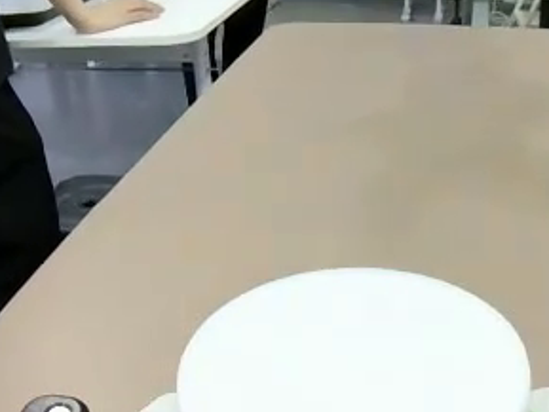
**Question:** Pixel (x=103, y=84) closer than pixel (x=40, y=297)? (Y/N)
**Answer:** N

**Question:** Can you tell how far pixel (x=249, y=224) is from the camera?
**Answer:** Pixel (x=249, y=224) sits about 0.538 metres away.

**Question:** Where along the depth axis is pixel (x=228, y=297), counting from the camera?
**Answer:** 0.456 metres.

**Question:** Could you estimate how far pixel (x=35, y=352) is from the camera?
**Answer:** The depth is 0.417 metres.

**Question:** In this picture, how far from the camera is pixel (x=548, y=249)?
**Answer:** The depth is 0.472 metres.

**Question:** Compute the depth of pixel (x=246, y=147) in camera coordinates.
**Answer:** It's roughly 0.669 metres from the lens.

